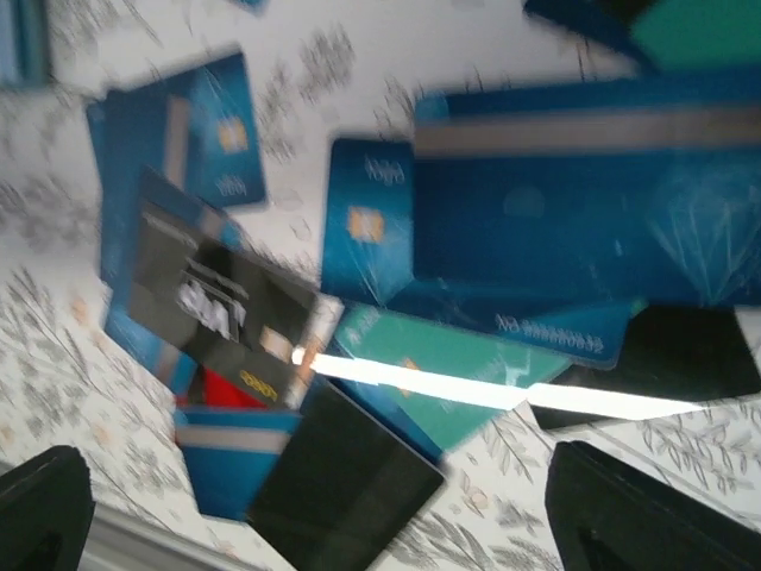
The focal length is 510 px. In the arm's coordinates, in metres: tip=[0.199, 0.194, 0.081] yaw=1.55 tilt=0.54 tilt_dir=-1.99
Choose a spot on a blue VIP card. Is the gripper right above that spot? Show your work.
Blue VIP card: pixel (614, 184)
Going straight down, the gripper lands at: (444, 347)
Offset right in the image ≈ 0.041 m
Offset up in the image ≈ 0.049 m
Image right, in the arm's axes = (cos(yaw), sin(yaw)) = (cos(1.55), sin(1.55)) = (0.021, 1.000)
Image up, in the arm's axes = (-sin(yaw), cos(yaw)) = (-1.000, 0.021)
Move = offset right × image right + offset up × image up = 0.041 × (0.021, 1.000) + 0.049 × (-1.000, 0.021) = (-0.048, 0.042) m
Goal = tip + move = (0.199, 0.194) + (-0.048, 0.042) = (0.151, 0.236) m
Distance to move = √((-0.048)² + 0.042²) = 0.064 m
Lined up (within 0.02 m)? 0.064 ≥ 0.02, so no
